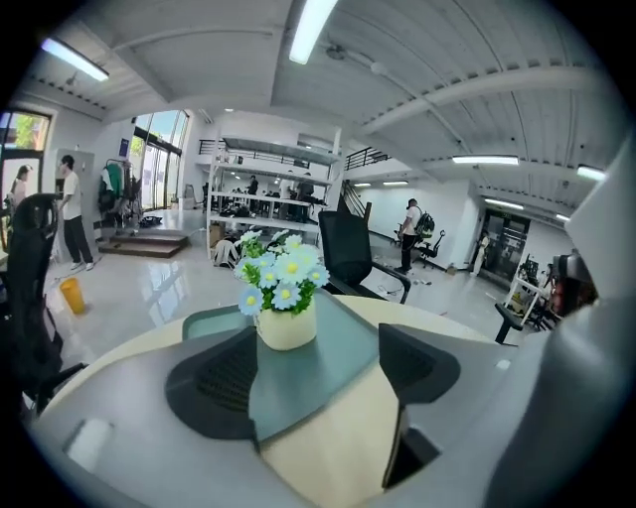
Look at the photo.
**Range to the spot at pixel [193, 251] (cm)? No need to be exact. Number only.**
215

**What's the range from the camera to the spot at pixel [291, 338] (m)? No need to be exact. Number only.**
0.21

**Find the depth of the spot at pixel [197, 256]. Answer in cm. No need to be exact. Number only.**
205

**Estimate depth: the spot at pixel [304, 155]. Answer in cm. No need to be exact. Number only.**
228

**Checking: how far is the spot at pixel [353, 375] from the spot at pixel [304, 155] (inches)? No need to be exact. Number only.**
111

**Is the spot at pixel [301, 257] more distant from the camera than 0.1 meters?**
Yes.

